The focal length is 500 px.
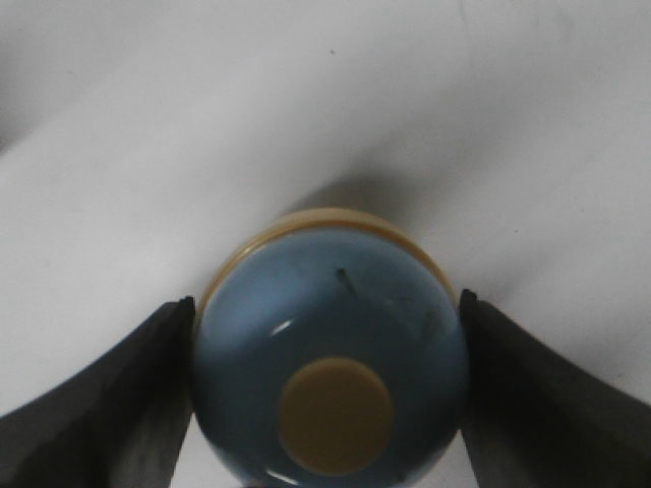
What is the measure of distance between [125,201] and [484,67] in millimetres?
124

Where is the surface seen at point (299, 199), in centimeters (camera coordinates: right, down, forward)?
(-0.9, -0.7, 16.1)

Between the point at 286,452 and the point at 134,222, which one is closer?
the point at 286,452

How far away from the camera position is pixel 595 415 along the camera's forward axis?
0.071m

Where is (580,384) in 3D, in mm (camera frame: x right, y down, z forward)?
(40, 26, 79)

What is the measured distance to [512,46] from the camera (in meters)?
0.164

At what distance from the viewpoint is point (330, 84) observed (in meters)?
0.163

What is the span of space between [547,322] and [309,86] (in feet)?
0.354

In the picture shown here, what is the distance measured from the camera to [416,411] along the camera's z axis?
8.8 centimetres

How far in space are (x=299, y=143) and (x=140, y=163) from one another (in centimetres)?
5.2

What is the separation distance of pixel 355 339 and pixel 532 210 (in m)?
0.101

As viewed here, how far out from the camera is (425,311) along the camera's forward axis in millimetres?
91

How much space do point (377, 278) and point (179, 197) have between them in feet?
0.306

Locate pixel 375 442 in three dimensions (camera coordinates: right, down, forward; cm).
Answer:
(0.8, 3.7, 8.4)

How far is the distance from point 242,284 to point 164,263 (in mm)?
77

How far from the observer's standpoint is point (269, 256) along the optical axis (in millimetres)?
94

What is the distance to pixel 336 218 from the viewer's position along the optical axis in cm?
12.3

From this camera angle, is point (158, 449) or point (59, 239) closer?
point (158, 449)

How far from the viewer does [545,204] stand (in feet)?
0.532

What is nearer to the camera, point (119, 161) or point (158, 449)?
point (158, 449)

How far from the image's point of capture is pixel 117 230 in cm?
16.1
